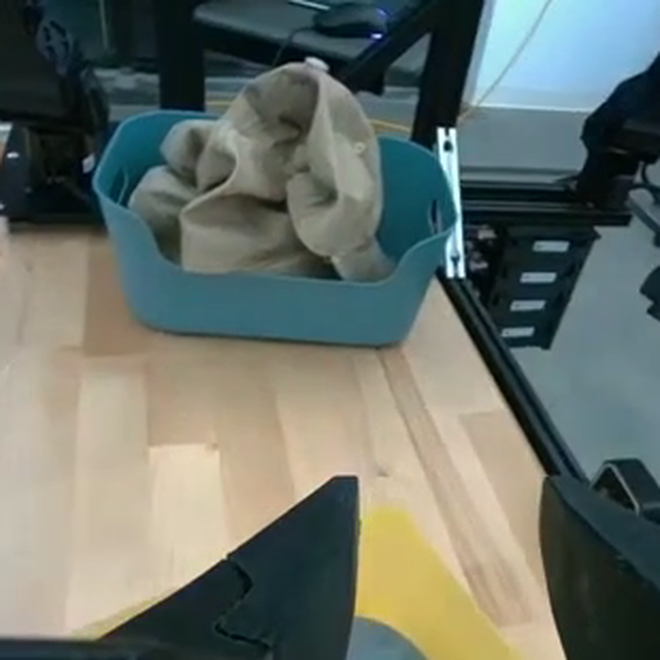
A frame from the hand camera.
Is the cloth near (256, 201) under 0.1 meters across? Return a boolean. False
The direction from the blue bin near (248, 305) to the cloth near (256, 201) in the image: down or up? Up.
